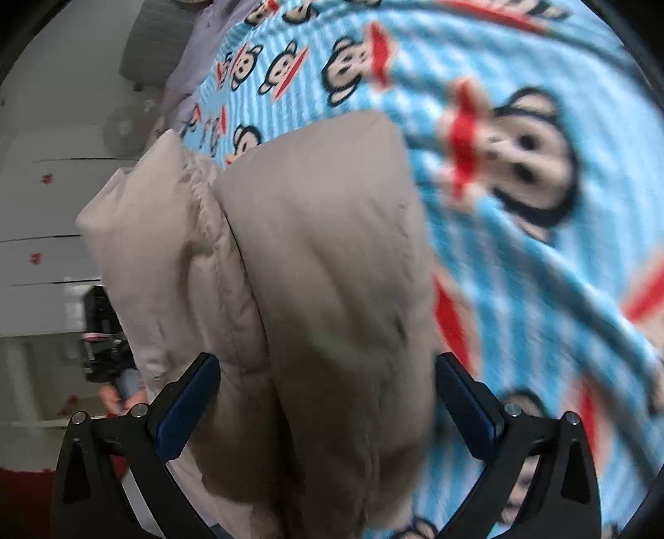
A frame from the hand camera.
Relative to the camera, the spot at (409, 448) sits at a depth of 10.1 cm.
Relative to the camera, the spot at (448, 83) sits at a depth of 9.2 cm.
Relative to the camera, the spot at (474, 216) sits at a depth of 9.6 cm.
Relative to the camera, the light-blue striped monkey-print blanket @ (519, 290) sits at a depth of 8.6 cm.
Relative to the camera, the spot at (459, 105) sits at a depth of 9.1 cm.
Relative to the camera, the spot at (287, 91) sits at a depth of 19.5 cm.
